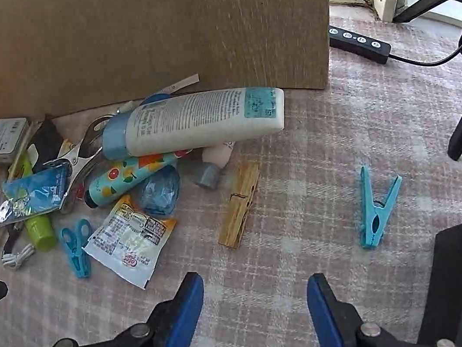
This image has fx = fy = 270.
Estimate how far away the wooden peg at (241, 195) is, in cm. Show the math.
Physical span ≈ 6.1 cm
Endpoints: (226, 247), (252, 161)
Span in pixels = sqrt((252 - 226)^2 + (247 - 161)^2) = 90 px
Depth = focal length * physical span / span in pixels = 270 * 6.1 / 90 = 18.3 cm
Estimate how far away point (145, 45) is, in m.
0.17
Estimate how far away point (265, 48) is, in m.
0.17
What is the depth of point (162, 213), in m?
0.19
